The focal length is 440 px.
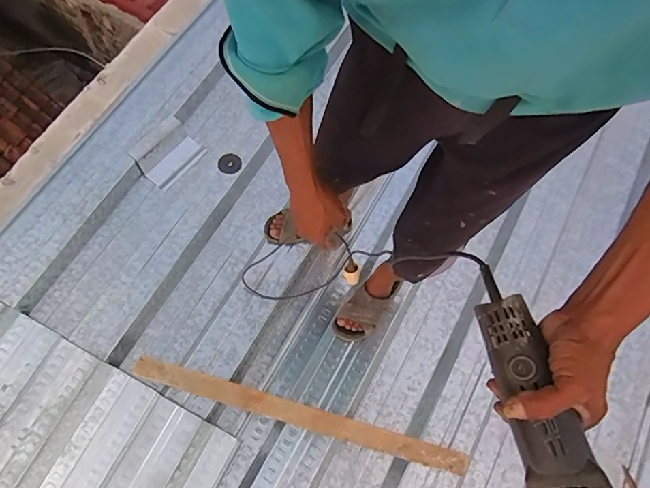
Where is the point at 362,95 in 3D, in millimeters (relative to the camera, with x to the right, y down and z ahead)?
(51, -217, 661)

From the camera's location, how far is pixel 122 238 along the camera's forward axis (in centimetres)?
135.7

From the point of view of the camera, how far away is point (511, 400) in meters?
0.417

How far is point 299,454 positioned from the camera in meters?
1.120

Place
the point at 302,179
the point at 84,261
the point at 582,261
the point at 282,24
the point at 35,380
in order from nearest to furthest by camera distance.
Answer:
the point at 282,24 → the point at 302,179 → the point at 35,380 → the point at 84,261 → the point at 582,261

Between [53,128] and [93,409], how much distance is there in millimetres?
1013

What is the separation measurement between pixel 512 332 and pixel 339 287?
93.2 cm

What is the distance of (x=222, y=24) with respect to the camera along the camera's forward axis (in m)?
1.720

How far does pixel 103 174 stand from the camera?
55.31 inches

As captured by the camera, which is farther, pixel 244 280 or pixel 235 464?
pixel 244 280

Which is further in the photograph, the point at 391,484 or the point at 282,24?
the point at 391,484

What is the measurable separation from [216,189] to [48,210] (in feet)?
1.813

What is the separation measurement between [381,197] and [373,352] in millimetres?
533

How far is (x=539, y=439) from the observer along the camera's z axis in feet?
1.340

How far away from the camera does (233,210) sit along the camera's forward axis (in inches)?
56.52

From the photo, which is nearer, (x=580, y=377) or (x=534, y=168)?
(x=580, y=377)

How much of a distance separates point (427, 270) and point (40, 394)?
1.076 meters

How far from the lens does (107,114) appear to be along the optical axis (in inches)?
62.21

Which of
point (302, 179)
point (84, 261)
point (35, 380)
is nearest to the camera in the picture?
point (302, 179)

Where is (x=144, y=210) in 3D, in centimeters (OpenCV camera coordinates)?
(-60.5, -11.2, 140.5)

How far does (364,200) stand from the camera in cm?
151.1

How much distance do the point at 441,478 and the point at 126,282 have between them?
103.8 cm

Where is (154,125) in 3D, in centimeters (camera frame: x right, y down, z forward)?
(-59.8, -41.0, 148.9)
